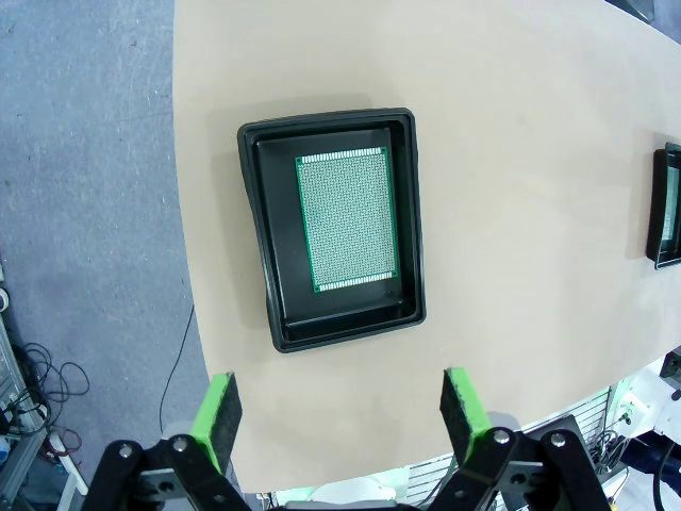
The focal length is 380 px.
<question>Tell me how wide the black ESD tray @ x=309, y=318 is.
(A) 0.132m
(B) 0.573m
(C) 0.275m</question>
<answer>(A) 0.132m</answer>
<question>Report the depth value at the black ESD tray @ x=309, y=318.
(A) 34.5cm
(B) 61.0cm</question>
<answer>(A) 34.5cm</answer>
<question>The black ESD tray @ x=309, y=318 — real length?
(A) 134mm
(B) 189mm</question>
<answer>(B) 189mm</answer>
